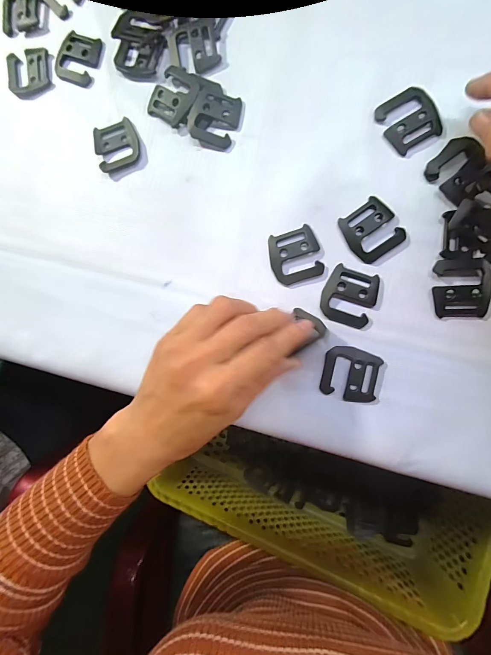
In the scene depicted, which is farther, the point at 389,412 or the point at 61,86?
the point at 61,86

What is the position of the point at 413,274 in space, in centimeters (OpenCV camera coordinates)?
(11.8, -3.7, 21.9)

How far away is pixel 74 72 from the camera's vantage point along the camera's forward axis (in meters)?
0.26

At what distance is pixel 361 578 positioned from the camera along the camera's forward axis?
12.64 inches

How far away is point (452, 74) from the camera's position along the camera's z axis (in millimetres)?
216

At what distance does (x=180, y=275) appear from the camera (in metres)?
0.25

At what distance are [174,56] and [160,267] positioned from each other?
0.540ft

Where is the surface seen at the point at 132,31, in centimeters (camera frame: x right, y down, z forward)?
(-8.7, -23.0, 24.3)

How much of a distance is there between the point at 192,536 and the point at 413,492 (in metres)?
0.28

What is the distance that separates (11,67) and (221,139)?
0.20m

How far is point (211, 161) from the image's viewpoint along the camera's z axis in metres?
0.24

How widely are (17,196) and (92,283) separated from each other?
106 millimetres

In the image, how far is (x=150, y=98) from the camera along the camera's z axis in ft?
0.82

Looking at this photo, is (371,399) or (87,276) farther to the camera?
(87,276)

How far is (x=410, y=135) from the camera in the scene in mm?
218

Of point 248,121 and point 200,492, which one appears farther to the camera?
point 200,492

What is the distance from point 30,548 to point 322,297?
10.16 inches

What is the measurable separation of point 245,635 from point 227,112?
0.35 meters

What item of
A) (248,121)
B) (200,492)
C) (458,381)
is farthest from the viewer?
(200,492)

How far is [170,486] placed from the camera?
0.36 m

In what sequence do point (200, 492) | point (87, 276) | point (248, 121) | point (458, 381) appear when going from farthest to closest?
1. point (200, 492)
2. point (87, 276)
3. point (248, 121)
4. point (458, 381)

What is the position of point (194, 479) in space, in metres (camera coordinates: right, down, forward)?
(-0.063, 0.190, 0.392)

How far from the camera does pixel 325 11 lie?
23.0 centimetres
